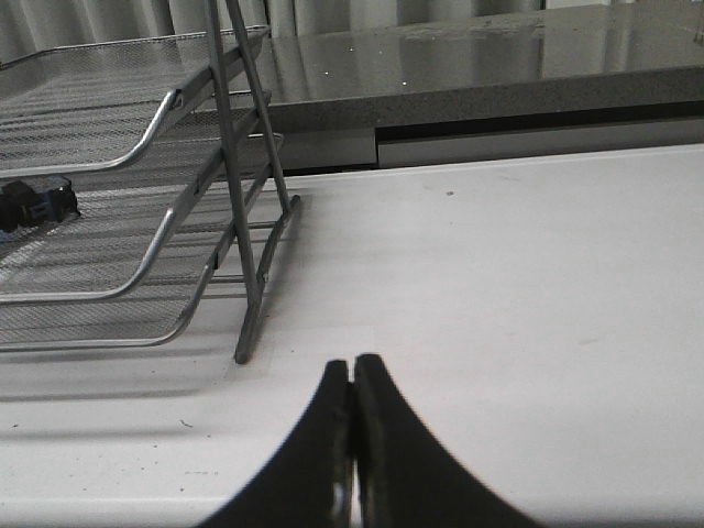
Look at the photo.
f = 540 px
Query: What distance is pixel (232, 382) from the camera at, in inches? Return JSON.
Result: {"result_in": 15.0}
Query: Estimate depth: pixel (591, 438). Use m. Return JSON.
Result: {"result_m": 0.310}
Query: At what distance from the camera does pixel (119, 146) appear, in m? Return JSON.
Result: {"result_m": 0.337}
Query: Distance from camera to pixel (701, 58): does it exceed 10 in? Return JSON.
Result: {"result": true}
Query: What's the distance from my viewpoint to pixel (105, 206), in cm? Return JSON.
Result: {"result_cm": 62.5}
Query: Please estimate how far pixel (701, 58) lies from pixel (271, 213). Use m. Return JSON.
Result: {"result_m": 0.542}
